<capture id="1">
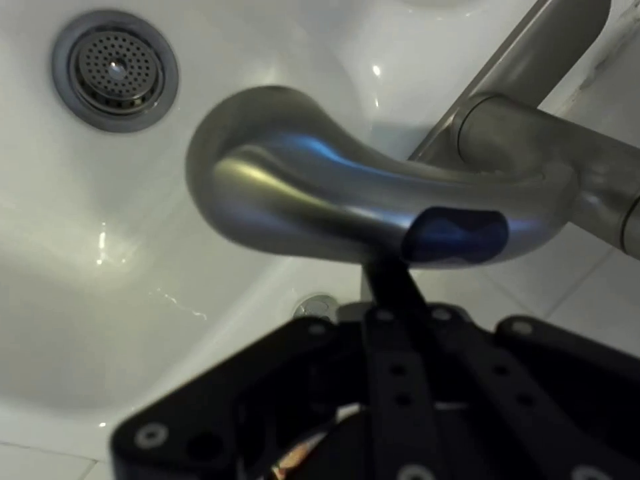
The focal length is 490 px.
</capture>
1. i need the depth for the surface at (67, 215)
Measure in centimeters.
50.3
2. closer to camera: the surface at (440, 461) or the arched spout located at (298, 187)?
surface at (440, 461)
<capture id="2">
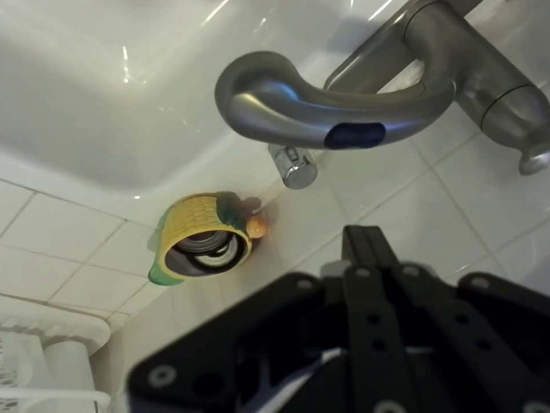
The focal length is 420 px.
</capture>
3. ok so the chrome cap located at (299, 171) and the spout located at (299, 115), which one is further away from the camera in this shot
chrome cap
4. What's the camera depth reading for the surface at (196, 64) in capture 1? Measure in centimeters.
47.8
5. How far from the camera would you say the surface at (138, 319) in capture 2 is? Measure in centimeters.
72.4
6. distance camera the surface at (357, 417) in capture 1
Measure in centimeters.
9.6
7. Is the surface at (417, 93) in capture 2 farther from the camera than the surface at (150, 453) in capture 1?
yes
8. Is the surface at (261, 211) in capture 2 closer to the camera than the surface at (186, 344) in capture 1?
no
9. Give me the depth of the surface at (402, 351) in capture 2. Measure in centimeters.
8.6
